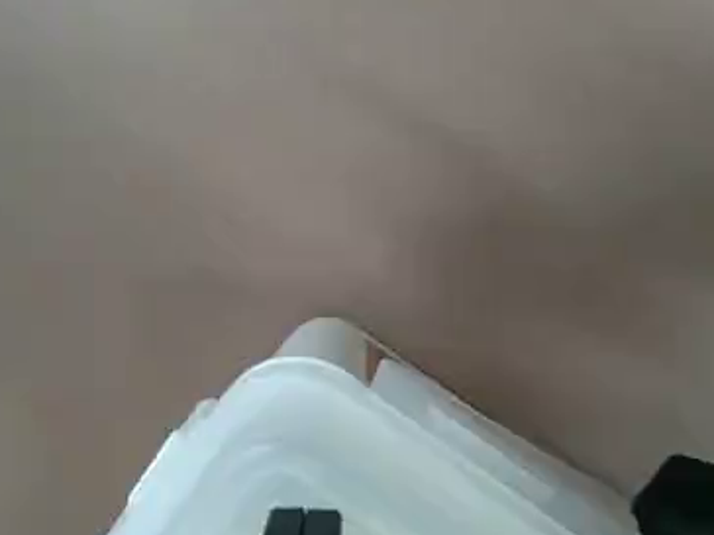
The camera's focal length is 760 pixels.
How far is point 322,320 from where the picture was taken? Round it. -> 11 in
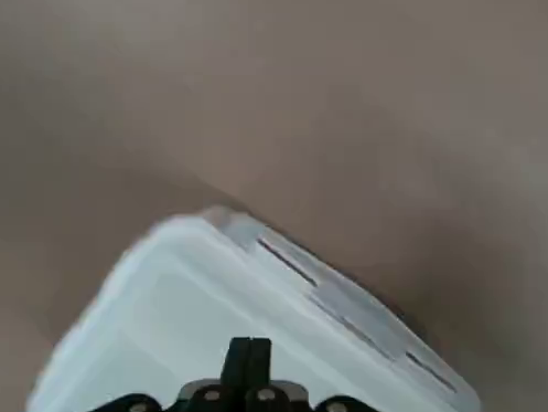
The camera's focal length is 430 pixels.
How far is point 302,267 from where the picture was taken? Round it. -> 9 in
